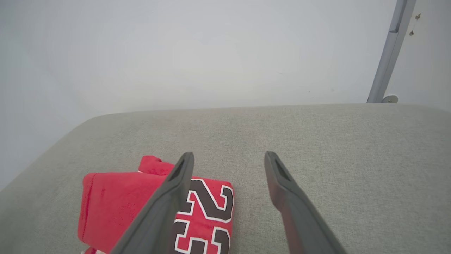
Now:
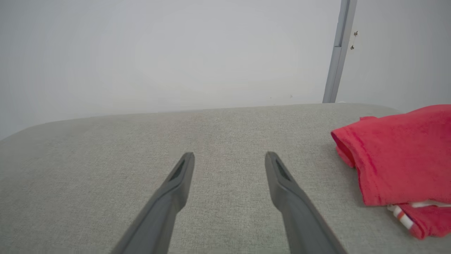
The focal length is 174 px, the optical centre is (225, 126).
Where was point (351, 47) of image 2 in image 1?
[411, 33]
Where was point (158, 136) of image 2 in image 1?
[197, 138]
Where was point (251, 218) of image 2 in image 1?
[277, 230]
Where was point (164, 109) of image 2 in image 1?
[200, 100]
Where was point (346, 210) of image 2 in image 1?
[368, 234]
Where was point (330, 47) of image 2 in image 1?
[383, 34]
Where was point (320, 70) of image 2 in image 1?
[369, 60]
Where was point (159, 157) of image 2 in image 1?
[199, 160]
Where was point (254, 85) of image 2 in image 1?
[291, 77]
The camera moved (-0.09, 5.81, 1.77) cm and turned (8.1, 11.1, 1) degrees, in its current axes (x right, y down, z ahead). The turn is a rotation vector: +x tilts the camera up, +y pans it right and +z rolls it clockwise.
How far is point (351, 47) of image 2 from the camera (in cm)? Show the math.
In image 1: (411, 33)
Lens distortion: too large to triangulate
Depth by eye: about 50.1 cm
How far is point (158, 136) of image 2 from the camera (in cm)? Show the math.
In image 1: (197, 138)
Lens distortion: small
Without the rotation = (197, 138) rotated by (-8.1, -11.1, -1) degrees = (160, 165)
Shift in y = 165 - 136 = 29 px
Pixels from centre = 165 - 126 = 39 px
Depth = (focal length * move down - pixels from centre * move ahead) / shift = (174 * 5.81 - 39 * 1.77) / 29 = (1010.94 - 69.03) / 29 = 941.91 / 29 = 32.5 cm
